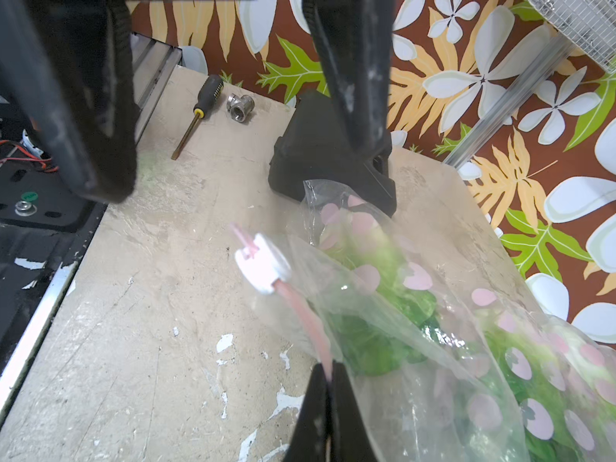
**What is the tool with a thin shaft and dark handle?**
A screwdriver

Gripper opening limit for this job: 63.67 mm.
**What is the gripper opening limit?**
63.67 mm

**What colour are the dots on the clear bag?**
Pink

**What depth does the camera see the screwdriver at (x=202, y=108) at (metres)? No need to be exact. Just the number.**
0.41

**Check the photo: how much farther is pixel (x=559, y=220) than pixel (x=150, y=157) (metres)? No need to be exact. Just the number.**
0.16

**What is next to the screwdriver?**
A small, shiny metal piece is next to the screwdriver.

